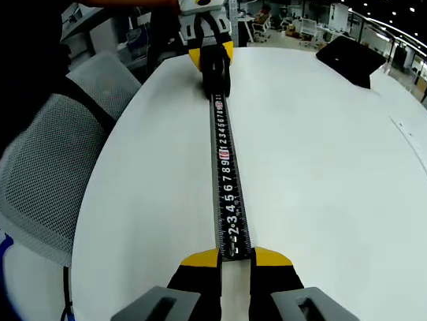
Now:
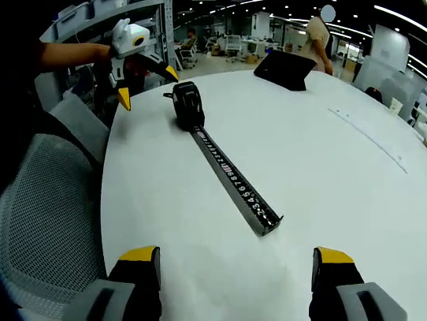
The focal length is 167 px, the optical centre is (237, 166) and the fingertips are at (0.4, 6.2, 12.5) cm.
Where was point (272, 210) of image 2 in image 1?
[248, 235]
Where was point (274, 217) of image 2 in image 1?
[245, 245]
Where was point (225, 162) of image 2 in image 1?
[227, 146]
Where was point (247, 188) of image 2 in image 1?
[235, 190]
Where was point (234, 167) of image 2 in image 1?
[234, 155]
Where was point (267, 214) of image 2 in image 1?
[239, 238]
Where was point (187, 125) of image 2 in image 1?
[210, 93]
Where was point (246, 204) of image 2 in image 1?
[220, 212]
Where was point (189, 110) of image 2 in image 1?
[213, 75]
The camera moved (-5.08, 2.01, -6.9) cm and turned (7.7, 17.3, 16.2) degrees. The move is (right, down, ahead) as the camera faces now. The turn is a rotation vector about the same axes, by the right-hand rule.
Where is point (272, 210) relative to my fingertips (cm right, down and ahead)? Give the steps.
Same point in image 1: (248, 235)
Lens distortion: small
Without the rotation = (248, 235) rotated by (-7.7, -17.3, -16.2) degrees = (220, 265)
Shift in y = 265 - 210 = 55 px
Pixels from centre = 265 - 166 = 99 px
Depth = (focal length * move down - pixels from centre * move ahead) / shift = (167 * 2.01 - 99 * (-6.9)) / 55 = (335.67 - (-683.1)) / 55 = 1018.77 / 55 = 18.5 cm
Right of the camera ~ 4.1 cm
Down from the camera ~ 5.1 cm
Offset = (right, down, depth) - fingertips = (4.1, 5.1, 18.5) - (0.4, 6.2, 12.5) = (3.7, -1.1, 6.0) cm
Between the fingers? no
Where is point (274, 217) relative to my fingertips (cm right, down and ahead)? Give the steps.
Same point in image 1: (245, 245)
Lens distortion: small
Without the rotation = (245, 245) rotated by (-7.7, -17.3, -16.2) degrees = (220, 277)
Shift in y = 277 - 217 = 60 px
Pixels from centre = 277 - 166 = 111 px
Depth = (focal length * move down - pixels from centre * move ahead) / shift = (167 * 2.01 - 111 * (-6.9)) / 60 = (335.67 - (-765.9)) / 60 = 1101.57 / 60 = 18.4 cm
Right of the camera ~ 4.3 cm
Down from the camera ~ 5.9 cm
Offset = (right, down, depth) - fingertips = (4.3, 5.9, 18.4) - (0.4, 6.2, 12.5) = (3.9, -0.3, 5.9) cm
Between the fingers? no
